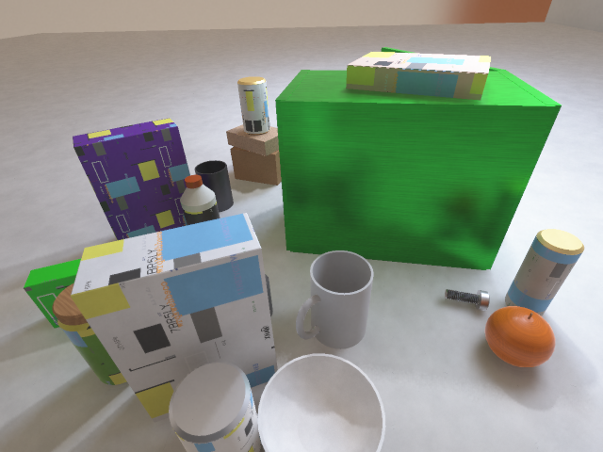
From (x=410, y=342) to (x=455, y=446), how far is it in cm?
13.1

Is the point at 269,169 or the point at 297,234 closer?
the point at 297,234

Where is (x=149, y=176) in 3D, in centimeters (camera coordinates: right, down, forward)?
(-28.1, -9.1, 59.8)

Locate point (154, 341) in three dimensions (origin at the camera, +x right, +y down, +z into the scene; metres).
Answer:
(-0.141, 0.111, 0.310)

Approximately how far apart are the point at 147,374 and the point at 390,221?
0.41 metres

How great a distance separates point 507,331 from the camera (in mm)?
402

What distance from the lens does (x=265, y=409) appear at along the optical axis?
14.05 inches

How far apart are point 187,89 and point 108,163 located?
1.33 metres

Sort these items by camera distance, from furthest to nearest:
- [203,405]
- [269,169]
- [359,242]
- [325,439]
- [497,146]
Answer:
[269,169] > [359,242] > [497,146] > [325,439] > [203,405]

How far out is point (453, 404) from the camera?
39.1 cm

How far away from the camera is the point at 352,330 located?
435 millimetres

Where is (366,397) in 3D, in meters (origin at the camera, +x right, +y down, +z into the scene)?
(0.074, 0.198, 0.372)

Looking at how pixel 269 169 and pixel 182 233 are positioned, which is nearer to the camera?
pixel 182 233

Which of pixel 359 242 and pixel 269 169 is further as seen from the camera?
pixel 269 169

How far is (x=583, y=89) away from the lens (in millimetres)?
1478

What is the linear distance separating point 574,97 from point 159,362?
1823 millimetres

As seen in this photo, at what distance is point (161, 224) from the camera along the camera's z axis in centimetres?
65.8

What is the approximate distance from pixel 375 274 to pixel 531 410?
0.886 feet

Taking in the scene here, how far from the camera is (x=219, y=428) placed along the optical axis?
0.28 meters

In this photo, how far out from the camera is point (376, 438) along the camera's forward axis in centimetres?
33.4

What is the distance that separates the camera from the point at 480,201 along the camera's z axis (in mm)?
495

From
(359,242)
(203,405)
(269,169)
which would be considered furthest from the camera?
(269,169)

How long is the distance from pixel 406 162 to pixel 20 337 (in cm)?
63.5
